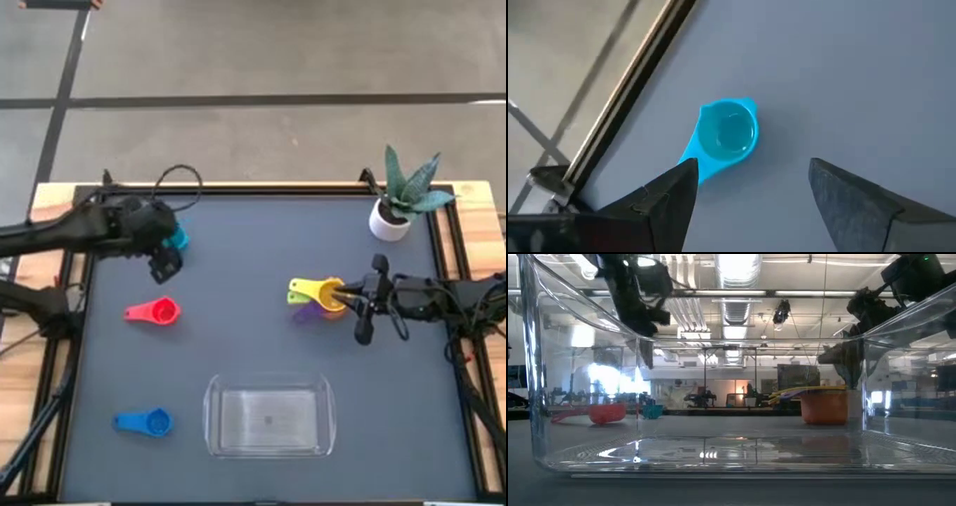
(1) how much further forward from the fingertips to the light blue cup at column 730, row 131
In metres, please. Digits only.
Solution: 0.145
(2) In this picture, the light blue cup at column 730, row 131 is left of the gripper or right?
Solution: left
